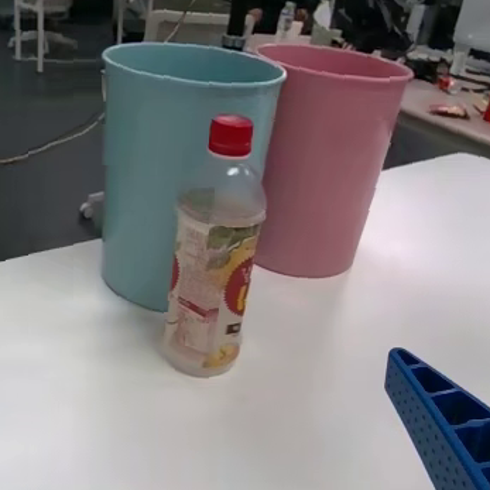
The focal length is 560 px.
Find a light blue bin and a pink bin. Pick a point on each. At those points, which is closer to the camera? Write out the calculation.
Light blue bin: at (177, 167), depth ≈ 45.6 cm
Pink bin: at (326, 156), depth ≈ 54.1 cm
Comparison: 45.6 < 54.1
Closer to the camera: light blue bin
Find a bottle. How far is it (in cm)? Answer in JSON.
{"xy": [215, 253], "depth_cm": 40.2}
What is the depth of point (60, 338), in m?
0.48
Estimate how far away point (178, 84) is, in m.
0.42
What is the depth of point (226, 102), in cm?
43.4
